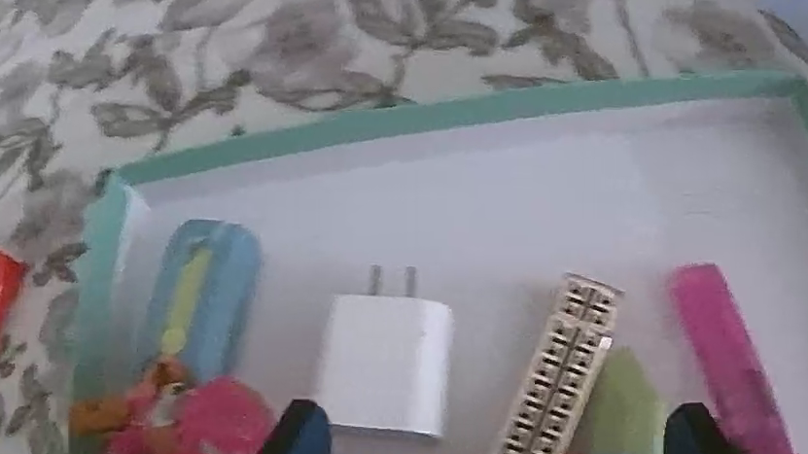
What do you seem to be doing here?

Possibly picking or placing small items in a box

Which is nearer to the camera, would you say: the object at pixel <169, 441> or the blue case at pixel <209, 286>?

object at pixel <169, 441>

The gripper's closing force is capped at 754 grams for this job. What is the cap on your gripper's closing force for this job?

754 grams

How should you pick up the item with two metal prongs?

Grip it by the sides of its body and keep the fingers clear of the prongs so they don't bend.

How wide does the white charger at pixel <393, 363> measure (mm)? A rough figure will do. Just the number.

38

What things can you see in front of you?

I see a shallow white box with a green rim on a floral cloth, holding a white plug adapter, a blue item with a yellow-green strip, a beige connector strip, a bright pink stick-like item, a green item and a pink and orange toy-like object.

